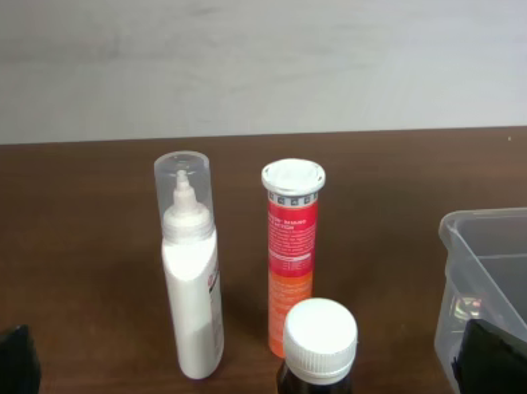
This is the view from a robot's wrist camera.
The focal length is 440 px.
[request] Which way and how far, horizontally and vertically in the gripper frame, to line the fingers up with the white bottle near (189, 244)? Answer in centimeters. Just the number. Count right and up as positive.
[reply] (-3.4, -6.1)
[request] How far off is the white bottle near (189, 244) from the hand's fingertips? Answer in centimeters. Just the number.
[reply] 15.1
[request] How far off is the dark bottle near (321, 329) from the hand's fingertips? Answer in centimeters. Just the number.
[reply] 8.8
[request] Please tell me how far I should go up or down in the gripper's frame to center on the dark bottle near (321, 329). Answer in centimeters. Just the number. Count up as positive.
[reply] -5.5
